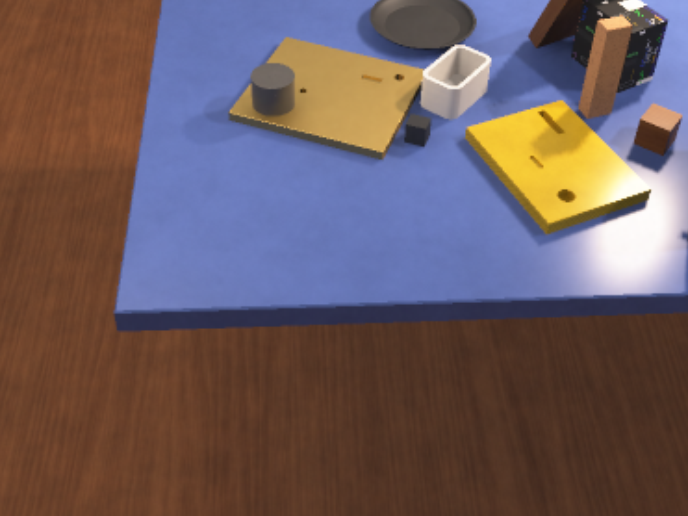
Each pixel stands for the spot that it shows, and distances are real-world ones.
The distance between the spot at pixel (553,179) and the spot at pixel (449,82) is 8.2 inches.
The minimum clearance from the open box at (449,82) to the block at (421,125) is 1.5 inches.
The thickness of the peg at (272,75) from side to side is 2.0 inches.
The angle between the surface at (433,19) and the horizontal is 0°.
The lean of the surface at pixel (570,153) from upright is 90°.
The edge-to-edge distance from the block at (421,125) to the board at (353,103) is 0.5 inches.
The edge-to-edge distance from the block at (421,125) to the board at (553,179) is 1.6 inches.
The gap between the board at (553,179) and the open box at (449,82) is 1.4 inches.
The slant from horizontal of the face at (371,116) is 0°.
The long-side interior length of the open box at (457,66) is 2.9 inches.
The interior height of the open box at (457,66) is 1.5 inches.
